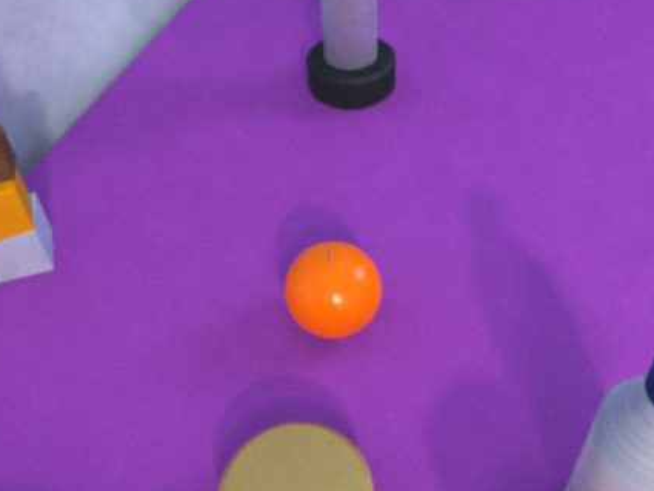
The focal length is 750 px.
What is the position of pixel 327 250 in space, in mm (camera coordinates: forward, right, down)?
(491, 0, 3)

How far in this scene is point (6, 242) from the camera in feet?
1.77

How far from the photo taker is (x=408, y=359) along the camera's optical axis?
50.1 cm

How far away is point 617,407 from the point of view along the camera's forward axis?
13.37 inches

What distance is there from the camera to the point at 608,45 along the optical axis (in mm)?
737

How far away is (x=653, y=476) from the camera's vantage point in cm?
32.6

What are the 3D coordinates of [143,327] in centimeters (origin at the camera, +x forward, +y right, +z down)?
(53.1, -12.9, 5.7)

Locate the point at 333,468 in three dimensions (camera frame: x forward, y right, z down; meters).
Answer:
(0.415, 0.004, 0.123)

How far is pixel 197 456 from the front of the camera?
1.518 feet

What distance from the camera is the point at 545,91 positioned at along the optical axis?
691mm

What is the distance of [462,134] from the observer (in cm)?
65.5

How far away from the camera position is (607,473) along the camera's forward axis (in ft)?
1.14
